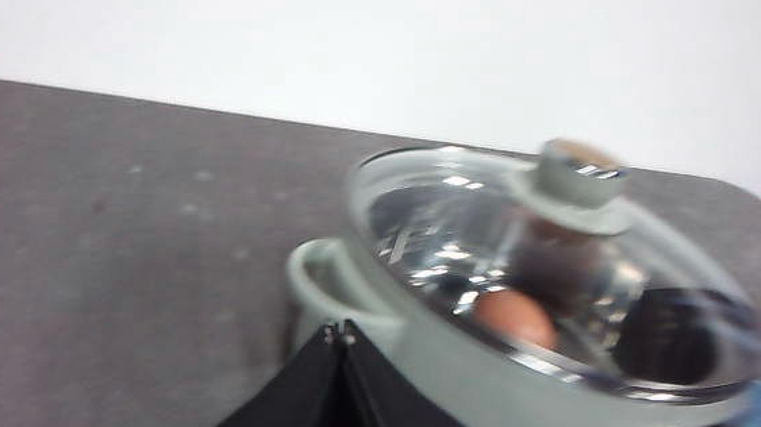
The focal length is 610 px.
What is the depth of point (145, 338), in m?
0.406
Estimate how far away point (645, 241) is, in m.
0.419
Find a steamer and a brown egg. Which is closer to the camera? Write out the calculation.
Steamer: pixel (437, 352), depth ≈ 27.2 cm
Brown egg: pixel (517, 318), depth ≈ 37.2 cm
Compare the depths: 27.2 < 37.2
Closer: steamer
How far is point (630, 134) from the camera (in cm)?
101.9
